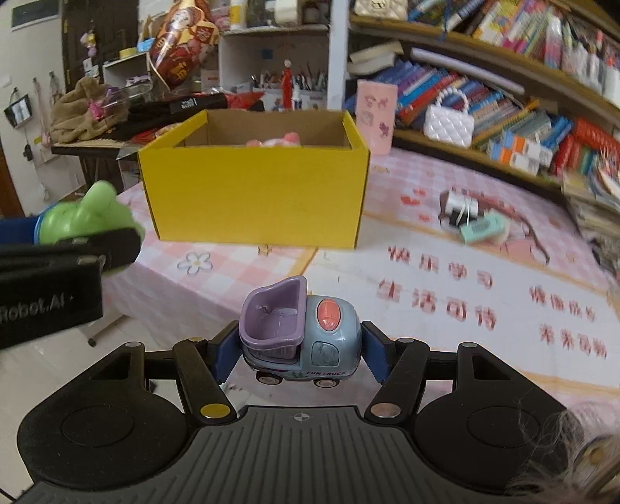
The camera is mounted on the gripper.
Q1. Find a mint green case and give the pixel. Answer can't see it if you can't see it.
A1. (483,229)

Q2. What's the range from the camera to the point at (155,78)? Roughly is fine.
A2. approximately 775 mm

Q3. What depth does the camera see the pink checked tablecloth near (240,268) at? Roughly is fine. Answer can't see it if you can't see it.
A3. approximately 295 mm

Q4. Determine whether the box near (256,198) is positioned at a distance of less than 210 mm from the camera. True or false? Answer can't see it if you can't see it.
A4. false

